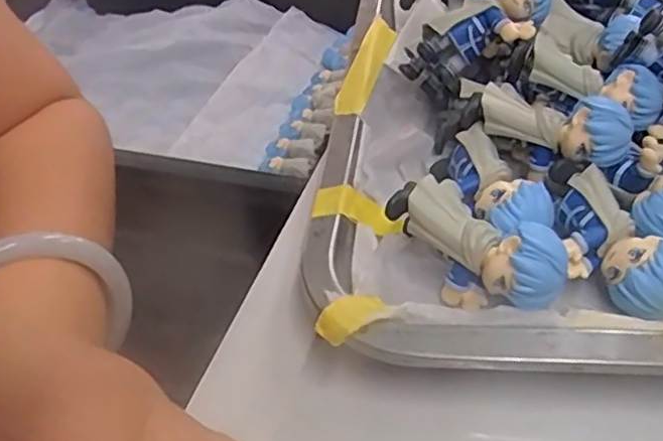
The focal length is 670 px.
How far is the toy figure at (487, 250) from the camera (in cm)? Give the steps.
Opposite edges: (385, 206), (564, 289)
True size: about 6.6 cm
Apparent size = sqrt((564 - 385)^2 + (289 - 206)^2) = 197 px
Depth = focal length * true size / apparent size = 670 * 6.6 / 197 = 22.4 cm
